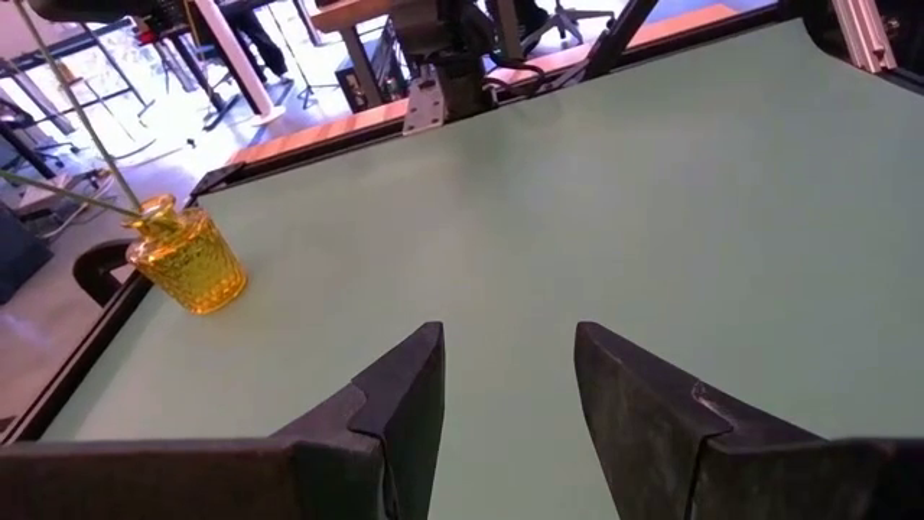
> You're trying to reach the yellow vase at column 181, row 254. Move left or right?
left
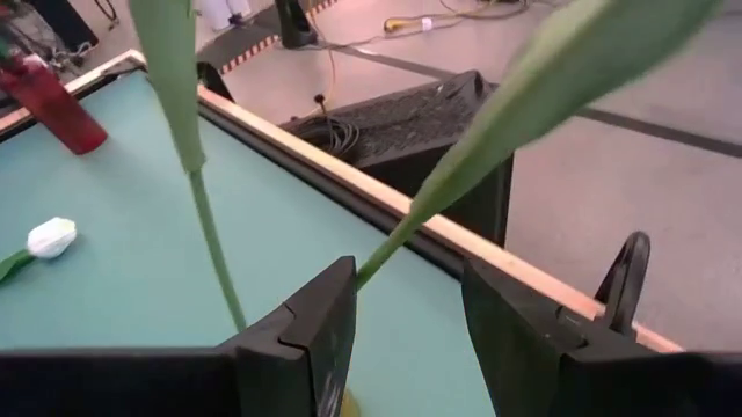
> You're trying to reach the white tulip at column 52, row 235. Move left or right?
left
